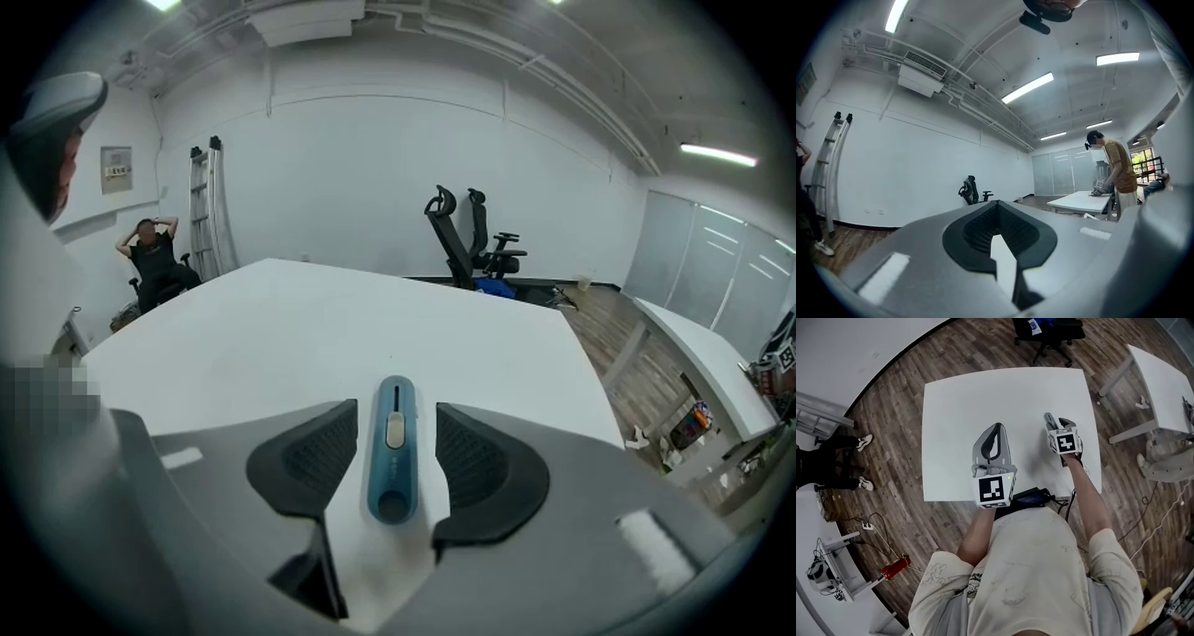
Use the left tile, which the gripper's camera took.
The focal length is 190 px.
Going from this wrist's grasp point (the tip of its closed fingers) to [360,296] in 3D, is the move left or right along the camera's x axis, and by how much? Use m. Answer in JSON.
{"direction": "left", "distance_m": 0.066}

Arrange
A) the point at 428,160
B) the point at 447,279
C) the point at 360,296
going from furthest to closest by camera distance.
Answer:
the point at 447,279 > the point at 428,160 > the point at 360,296

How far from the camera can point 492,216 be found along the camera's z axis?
13.318 feet

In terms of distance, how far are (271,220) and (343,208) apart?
1.701m

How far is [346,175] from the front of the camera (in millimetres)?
3375

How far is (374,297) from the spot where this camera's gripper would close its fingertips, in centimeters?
34.0

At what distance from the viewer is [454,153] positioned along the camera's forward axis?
325.5 cm

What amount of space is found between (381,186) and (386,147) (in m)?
0.848

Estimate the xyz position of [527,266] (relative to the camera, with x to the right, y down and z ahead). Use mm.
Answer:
(4004, -1465, 4870)

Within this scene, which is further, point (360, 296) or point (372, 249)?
point (372, 249)

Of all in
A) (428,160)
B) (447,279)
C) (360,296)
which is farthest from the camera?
(447,279)

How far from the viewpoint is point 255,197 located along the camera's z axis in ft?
10.821

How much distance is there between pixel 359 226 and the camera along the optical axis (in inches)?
156.69

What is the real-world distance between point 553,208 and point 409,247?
430.7cm

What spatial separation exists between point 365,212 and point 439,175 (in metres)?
1.824

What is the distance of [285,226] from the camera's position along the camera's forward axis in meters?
3.766

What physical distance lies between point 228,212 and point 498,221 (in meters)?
6.562

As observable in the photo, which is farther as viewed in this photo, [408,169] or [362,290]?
[408,169]

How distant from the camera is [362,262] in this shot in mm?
4441

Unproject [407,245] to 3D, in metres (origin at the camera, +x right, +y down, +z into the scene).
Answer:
(0.342, -1.657, 4.310)

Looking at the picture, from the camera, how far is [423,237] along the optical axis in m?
4.241

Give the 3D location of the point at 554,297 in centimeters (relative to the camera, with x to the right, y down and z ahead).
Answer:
(397.4, -44.8, 382.8)

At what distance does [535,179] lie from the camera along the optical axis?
3.535 metres

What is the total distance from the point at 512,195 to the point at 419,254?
2.796m

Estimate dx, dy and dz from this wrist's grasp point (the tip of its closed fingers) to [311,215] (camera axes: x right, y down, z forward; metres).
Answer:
(-1.771, -2.258, 3.616)
